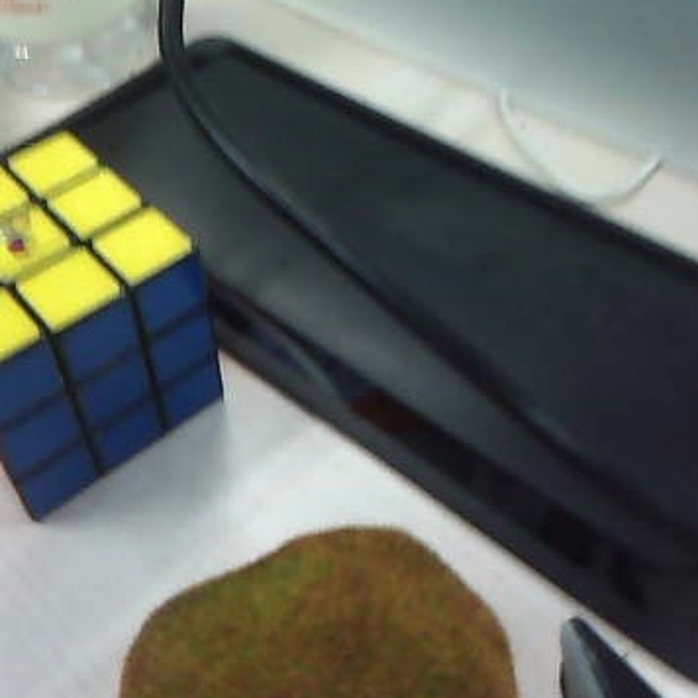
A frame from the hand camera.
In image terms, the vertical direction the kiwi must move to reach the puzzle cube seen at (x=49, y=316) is up.
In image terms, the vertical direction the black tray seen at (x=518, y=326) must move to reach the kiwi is down.
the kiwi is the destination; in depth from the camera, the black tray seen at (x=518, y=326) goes closer
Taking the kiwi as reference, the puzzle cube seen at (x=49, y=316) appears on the left side in the photo.
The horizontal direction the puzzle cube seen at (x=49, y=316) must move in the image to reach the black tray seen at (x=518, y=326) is right.
